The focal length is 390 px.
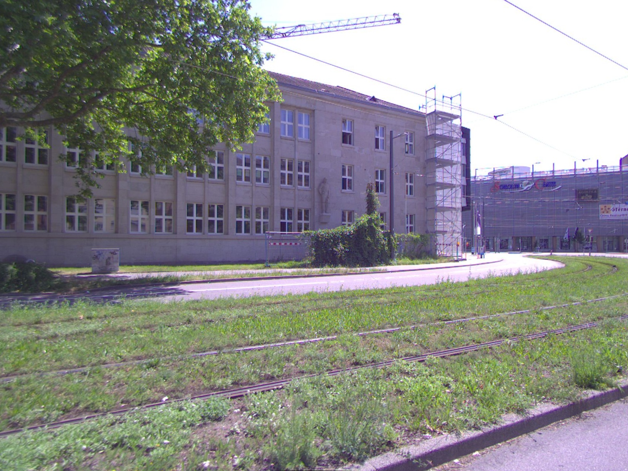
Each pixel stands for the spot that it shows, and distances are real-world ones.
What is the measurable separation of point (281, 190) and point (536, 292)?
20.6 meters

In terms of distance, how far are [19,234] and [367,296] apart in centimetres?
2070

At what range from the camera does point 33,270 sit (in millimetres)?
12861

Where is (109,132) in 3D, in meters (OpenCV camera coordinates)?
(-10.22, -4.96, 19.41)

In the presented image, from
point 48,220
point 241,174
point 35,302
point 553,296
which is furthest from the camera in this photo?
point 241,174

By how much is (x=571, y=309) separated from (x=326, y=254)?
16.5 m

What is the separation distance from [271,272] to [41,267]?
27.0ft

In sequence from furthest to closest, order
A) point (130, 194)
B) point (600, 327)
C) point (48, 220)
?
point (130, 194), point (48, 220), point (600, 327)

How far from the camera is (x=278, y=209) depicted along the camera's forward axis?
1101 inches

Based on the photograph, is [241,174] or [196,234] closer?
[196,234]

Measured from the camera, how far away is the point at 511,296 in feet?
30.4

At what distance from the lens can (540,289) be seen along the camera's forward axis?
10830 millimetres

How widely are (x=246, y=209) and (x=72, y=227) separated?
1338cm

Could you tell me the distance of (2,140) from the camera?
814 inches

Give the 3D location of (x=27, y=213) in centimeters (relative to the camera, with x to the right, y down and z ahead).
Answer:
(-1695, -123, 2299)

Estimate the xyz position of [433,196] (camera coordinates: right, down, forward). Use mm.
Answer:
(10210, -3156, 32938)

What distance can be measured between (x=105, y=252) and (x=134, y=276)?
217 inches

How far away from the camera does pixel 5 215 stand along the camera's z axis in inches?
885

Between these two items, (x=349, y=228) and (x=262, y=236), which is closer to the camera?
(x=349, y=228)

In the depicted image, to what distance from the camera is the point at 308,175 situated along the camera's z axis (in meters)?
29.4

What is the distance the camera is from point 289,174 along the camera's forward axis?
112 feet

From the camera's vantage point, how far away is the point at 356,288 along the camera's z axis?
10895 mm

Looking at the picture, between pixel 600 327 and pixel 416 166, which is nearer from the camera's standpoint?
pixel 600 327
